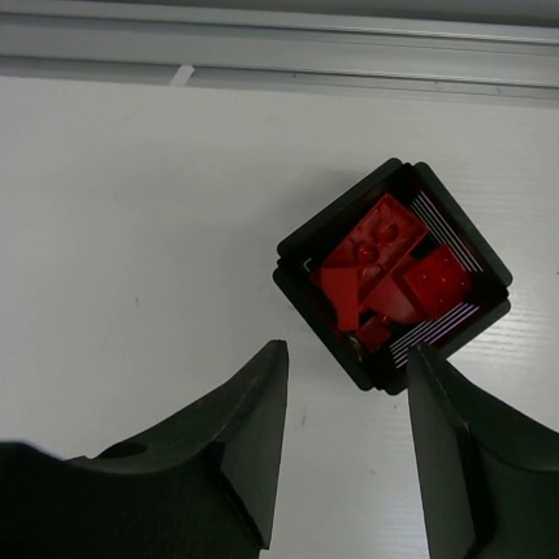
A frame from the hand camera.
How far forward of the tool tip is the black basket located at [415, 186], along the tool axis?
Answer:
11.1 cm
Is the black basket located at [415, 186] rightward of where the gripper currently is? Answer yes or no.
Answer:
yes
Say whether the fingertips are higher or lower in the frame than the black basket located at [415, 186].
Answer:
lower
